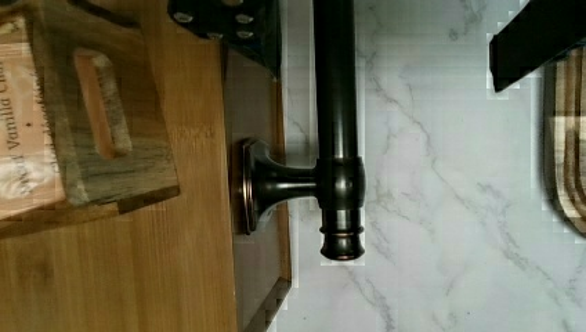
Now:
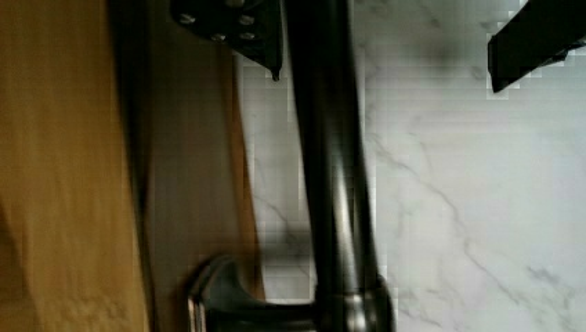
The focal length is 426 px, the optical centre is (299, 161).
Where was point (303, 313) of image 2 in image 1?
[309, 173]
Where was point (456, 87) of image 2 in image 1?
[438, 45]
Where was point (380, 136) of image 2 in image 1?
[379, 77]
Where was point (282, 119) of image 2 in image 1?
[308, 60]
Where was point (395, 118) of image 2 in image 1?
[391, 65]
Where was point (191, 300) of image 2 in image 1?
[243, 151]
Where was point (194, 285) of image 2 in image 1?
[245, 143]
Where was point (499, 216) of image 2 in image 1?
[460, 143]
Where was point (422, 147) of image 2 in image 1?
[408, 88]
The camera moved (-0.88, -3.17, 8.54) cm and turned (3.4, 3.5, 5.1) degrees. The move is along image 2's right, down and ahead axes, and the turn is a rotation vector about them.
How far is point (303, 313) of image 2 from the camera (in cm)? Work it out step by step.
In image 1: (309, 173)
Lens distortion: small
With the camera's turn undone = (309, 173) rotated by (-3.4, -3.5, -5.1) degrees = (285, 199)
Disparity in y = 199 - 313 = -114 px
Pixels from centre = 199 - 161 = 38 px
Depth = (focal length · move down - pixels from centre · move ahead) / disparity = (426 · (-3.17) - 38 · 8.54) / (-114) = (-1350.42 - 324.52) / (-114) = -1674.94 / (-114) = 14.7 cm
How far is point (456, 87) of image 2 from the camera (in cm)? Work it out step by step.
In image 1: (438, 45)
Lens distortion: small
With the camera's turn undone = (438, 45) rotated by (-3.4, -3.5, -5.1) degrees = (399, 63)
Disparity in x = 399 - 456 = -57 px
Pixels from centre = 399 - 299 = 100 px
Depth = (focal length · move right - pixels from centre · move ahead) / disparity = (426 · (-0.88) - 100 · 8.54) / (-57) = (-374.88 - 854) / (-57) = -1228.88 / (-57) = 21.6 cm
